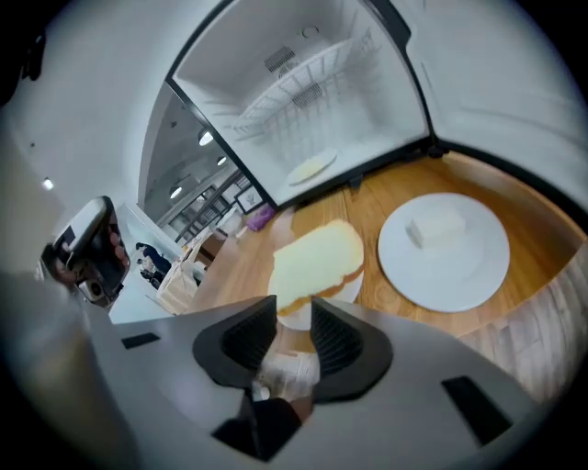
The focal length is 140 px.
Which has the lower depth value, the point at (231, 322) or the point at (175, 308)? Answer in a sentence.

Looking at the point at (231, 322) and the point at (175, 308), the camera sits closer to the point at (231, 322).

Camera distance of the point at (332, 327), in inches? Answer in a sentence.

The range from the camera to the point at (332, 327) is 3.1 in.

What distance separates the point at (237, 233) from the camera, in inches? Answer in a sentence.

The depth of the point at (237, 233) is 21.0 in.

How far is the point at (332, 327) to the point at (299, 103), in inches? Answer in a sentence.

The real-world distance between the point at (332, 327) and the point at (299, 103) is approximately 20.6 in.

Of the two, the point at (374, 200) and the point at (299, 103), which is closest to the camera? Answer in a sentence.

Of the two, the point at (374, 200) and the point at (299, 103), the one nearest the camera is the point at (374, 200).

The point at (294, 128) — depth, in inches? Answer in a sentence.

The depth at the point at (294, 128) is 15.5 in.

